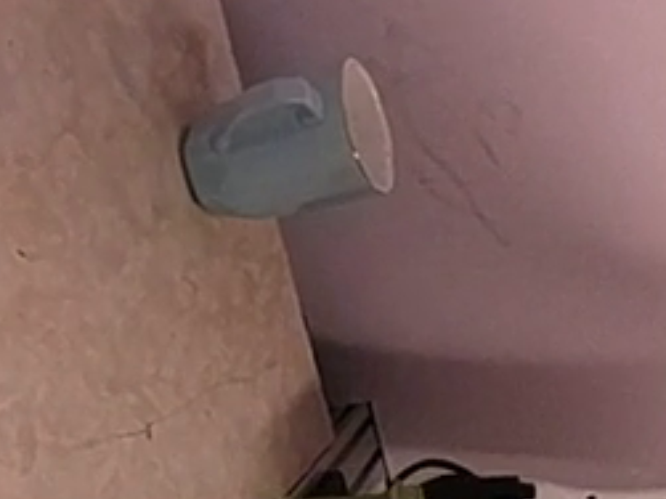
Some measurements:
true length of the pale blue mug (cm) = 12.6
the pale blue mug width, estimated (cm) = 7.8
